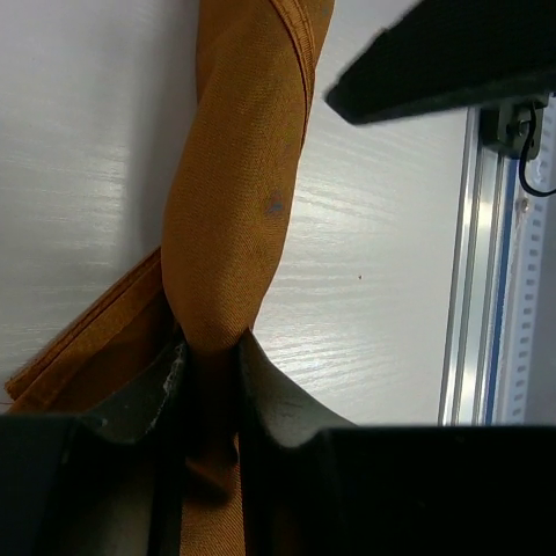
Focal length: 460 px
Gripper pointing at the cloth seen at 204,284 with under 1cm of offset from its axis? No
